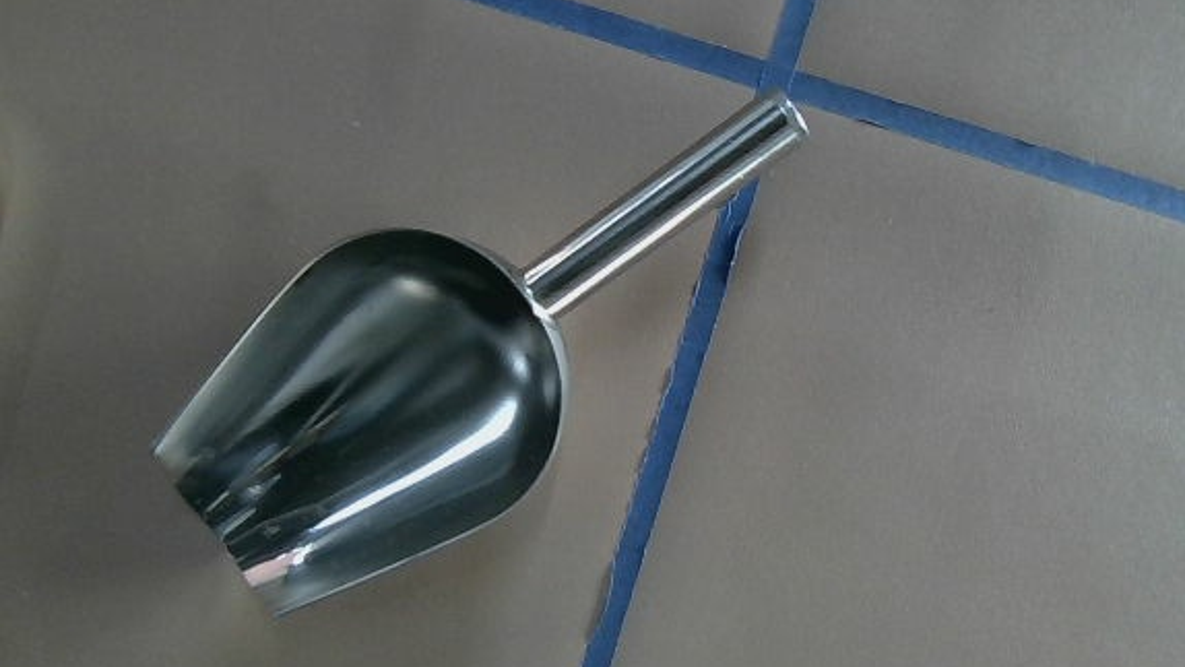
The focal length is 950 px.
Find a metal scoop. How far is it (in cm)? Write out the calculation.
Location: (382, 416)
Endpoints: (219, 533), (782, 97)
Size in the image = √((782 − 219)² + (533 − 97)²) = 712 px
True size ≈ 22.9 cm
Distance = focal length × true size / size in the image = 950 × 22.9 / 712 = 30.6 cm
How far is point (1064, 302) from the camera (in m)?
0.333
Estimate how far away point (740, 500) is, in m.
0.337
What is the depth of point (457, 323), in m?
0.302
